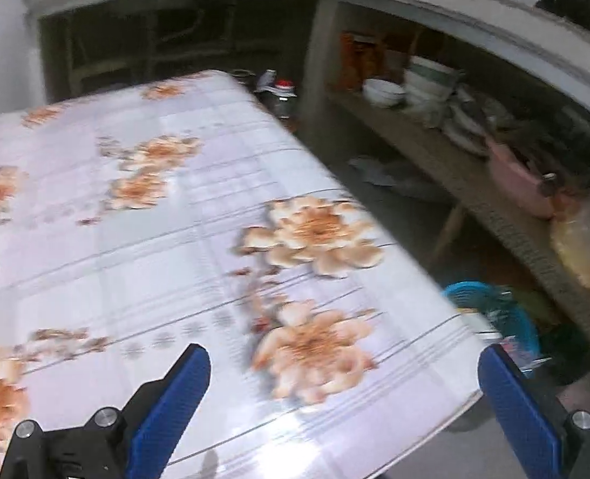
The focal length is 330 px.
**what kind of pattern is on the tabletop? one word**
Floral

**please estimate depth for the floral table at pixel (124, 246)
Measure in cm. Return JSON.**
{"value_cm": 28.0}

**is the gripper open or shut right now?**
wide open

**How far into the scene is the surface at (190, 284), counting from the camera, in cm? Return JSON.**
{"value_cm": 26.0}

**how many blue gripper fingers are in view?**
Two blue gripper fingers are in view.

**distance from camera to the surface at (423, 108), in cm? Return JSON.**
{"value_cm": 84.9}

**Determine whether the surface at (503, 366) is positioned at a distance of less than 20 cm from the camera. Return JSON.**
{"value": true}

